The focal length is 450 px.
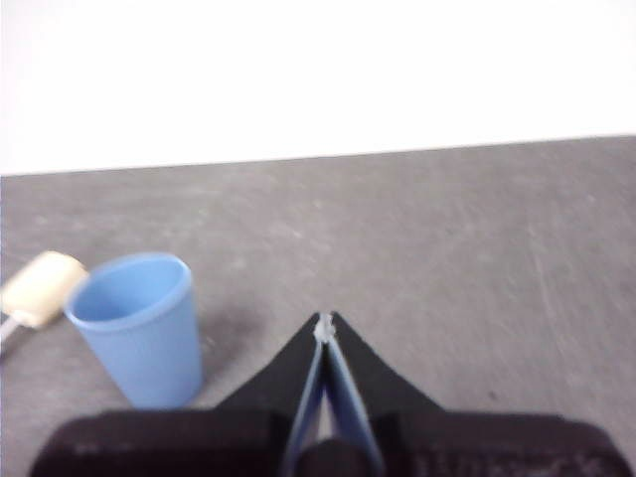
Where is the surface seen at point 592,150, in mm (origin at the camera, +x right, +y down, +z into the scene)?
(399, -130, 673)

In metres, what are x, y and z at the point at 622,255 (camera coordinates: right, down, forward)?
(0.297, 0.019, 0.450)

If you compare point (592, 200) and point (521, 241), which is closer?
point (521, 241)

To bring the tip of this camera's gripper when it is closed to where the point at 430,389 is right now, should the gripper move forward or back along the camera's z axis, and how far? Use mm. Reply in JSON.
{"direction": "forward", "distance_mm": 207}

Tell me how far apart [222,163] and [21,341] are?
1.417 feet

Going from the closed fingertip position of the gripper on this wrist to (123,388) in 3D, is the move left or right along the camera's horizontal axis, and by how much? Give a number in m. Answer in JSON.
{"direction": "left", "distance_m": 0.141}

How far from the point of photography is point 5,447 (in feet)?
1.09

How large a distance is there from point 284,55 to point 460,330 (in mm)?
496

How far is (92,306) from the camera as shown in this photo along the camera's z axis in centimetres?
31.2

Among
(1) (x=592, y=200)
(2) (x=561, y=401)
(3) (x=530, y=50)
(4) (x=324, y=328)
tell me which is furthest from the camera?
(3) (x=530, y=50)

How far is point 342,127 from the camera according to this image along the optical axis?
2.414ft

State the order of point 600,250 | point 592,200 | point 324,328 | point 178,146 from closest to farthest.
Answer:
point 324,328
point 600,250
point 592,200
point 178,146

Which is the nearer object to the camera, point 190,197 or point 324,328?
point 324,328

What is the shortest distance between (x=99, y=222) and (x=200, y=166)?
0.21 m

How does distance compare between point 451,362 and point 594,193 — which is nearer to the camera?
point 451,362

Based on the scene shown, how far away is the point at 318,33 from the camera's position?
66.0 centimetres

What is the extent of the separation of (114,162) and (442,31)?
589 mm

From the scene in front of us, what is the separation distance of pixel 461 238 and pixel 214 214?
0.33 meters

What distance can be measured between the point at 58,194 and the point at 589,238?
76.4 centimetres

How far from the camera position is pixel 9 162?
82.1 centimetres

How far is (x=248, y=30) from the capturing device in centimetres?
66.7

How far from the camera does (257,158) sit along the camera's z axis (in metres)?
0.78

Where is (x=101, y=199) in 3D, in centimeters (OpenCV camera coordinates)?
(-34.9, -5.9, 70.1)

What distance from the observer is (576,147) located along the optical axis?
68.7 centimetres

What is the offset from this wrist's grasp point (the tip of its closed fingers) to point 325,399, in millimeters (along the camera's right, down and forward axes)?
(0, 24, 3)

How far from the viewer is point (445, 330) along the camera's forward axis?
1.280ft

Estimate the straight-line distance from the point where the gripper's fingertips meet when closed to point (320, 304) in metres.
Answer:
0.31
